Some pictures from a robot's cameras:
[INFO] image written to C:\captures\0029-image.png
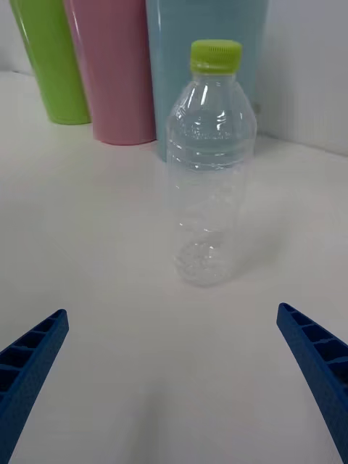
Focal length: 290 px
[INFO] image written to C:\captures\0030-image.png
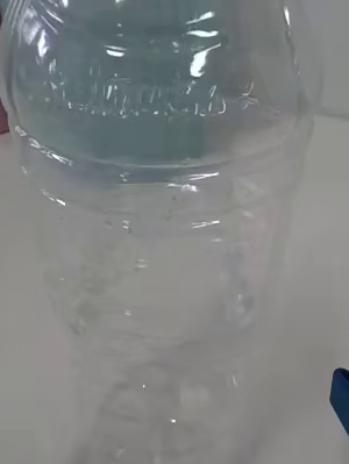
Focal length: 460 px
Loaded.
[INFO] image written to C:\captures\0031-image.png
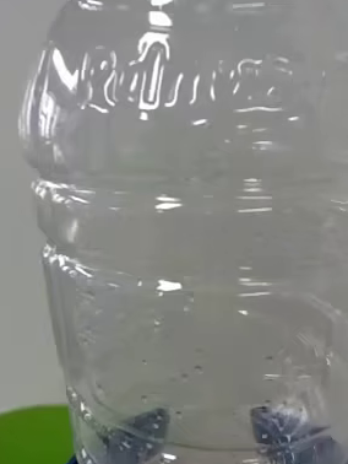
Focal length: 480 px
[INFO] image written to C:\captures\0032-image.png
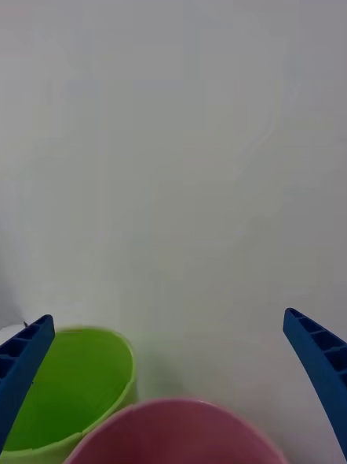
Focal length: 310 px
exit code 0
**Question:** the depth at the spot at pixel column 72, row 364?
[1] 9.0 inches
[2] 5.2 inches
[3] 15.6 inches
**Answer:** [3]

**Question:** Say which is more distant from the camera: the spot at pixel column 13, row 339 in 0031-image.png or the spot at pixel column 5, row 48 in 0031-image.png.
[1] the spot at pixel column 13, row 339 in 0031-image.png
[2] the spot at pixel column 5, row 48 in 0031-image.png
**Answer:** [1]

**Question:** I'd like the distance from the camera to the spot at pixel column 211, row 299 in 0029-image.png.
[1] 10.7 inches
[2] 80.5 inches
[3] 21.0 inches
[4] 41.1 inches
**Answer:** [1]

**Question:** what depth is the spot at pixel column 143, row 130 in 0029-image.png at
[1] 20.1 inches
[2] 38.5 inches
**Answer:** [1]

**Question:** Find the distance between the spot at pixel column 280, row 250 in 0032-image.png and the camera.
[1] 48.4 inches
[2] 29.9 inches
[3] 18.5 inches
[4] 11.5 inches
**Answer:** [4]

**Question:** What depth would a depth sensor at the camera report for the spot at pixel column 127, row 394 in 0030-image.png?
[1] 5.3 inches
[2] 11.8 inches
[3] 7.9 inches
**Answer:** [3]

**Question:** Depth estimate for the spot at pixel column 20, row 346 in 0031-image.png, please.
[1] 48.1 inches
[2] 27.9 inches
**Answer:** [2]

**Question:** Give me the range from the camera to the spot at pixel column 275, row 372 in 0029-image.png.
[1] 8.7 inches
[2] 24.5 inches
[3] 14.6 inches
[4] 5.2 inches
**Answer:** [1]

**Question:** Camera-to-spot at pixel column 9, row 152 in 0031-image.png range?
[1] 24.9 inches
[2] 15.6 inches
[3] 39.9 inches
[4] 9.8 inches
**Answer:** [1]

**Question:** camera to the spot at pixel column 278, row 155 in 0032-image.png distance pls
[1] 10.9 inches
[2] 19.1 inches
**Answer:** [1]

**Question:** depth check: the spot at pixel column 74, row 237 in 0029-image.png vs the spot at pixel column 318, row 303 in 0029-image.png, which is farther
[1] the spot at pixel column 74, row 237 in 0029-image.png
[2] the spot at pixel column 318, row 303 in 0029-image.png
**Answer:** [1]

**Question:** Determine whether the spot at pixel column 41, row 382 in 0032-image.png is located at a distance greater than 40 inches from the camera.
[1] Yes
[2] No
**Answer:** [2]

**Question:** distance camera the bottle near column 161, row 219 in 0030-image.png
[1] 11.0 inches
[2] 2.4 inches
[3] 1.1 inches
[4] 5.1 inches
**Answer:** [1]

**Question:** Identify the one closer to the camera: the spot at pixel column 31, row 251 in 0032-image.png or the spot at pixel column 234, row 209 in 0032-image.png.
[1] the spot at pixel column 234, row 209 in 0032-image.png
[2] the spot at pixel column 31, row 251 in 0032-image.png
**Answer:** [1]

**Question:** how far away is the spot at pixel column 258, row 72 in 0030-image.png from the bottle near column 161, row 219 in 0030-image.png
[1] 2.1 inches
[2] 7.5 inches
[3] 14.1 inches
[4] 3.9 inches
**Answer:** [2]

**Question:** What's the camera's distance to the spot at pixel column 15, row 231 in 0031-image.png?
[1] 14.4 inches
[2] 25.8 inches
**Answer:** [2]

